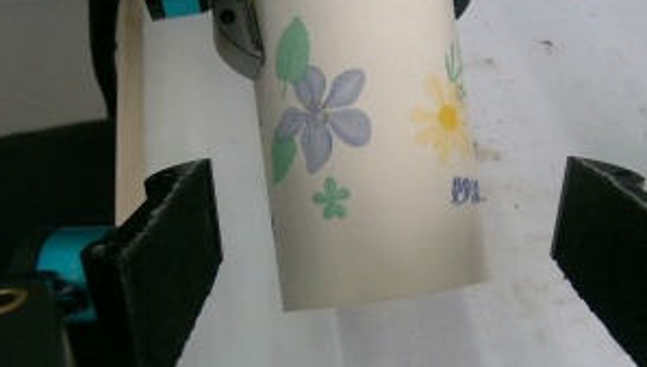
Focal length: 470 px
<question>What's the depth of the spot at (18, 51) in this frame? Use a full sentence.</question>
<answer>Measured from the camera, the spot at (18, 51) is 114 cm away.</answer>
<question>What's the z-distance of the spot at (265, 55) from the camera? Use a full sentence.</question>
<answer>In camera coordinates, the spot at (265, 55) has a depth of 12 cm.</answer>
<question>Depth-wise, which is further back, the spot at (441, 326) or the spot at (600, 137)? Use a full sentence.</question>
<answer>Of the spot at (441, 326) and the spot at (600, 137), the one with the larger depth is the spot at (600, 137).</answer>
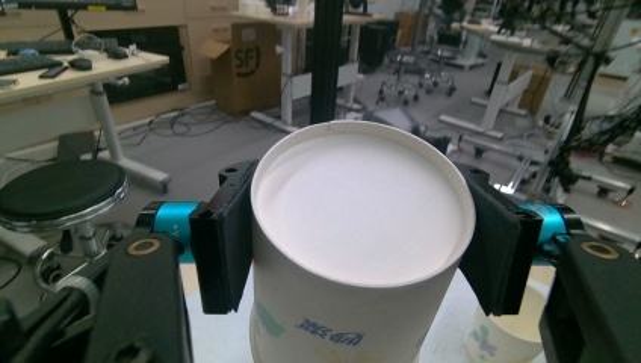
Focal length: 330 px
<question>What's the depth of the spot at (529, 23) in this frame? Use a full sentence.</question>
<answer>Measured from the camera, the spot at (529, 23) is 126 cm away.</answer>
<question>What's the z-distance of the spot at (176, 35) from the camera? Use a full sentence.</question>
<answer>In camera coordinates, the spot at (176, 35) has a depth of 234 cm.</answer>
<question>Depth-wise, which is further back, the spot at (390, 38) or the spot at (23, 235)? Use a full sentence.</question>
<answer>Of the spot at (390, 38) and the spot at (23, 235), the one with the larger depth is the spot at (390, 38).</answer>
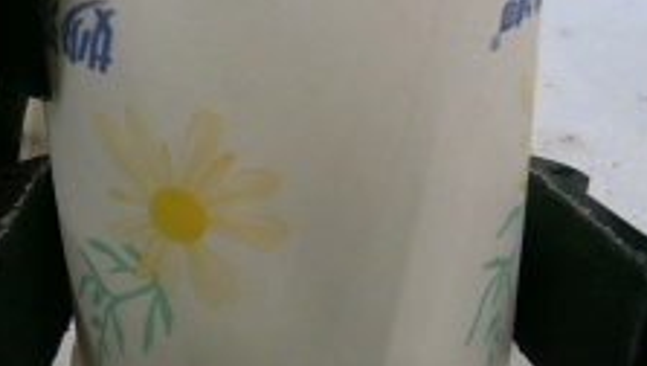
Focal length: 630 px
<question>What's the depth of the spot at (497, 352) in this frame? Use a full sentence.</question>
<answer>Measured from the camera, the spot at (497, 352) is 9 cm away.</answer>
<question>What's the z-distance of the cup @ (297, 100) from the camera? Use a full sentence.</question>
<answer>In camera coordinates, the cup @ (297, 100) has a depth of 7 cm.</answer>
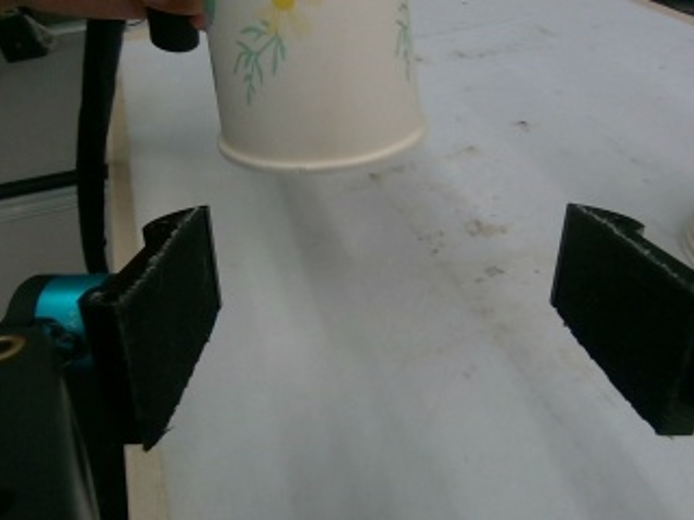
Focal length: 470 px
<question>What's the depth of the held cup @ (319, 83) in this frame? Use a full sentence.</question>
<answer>Measured from the camera, the held cup @ (319, 83) is 13 cm away.</answer>
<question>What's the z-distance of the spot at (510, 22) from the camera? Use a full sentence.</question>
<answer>In camera coordinates, the spot at (510, 22) has a depth of 45 cm.</answer>
